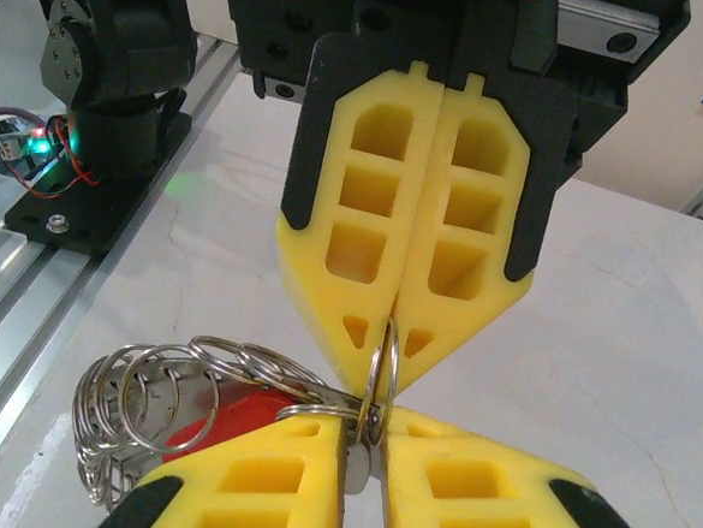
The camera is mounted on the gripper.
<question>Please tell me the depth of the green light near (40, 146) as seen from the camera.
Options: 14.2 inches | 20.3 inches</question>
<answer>14.2 inches</answer>
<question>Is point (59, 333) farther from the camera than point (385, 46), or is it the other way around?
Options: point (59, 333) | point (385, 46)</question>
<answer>point (59, 333)</answer>
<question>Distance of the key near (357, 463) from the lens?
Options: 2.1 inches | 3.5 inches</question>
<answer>3.5 inches</answer>
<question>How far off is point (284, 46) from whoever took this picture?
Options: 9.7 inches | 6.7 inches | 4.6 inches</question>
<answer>4.6 inches</answer>
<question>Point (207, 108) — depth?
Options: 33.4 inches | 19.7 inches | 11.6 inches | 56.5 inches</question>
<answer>19.7 inches</answer>
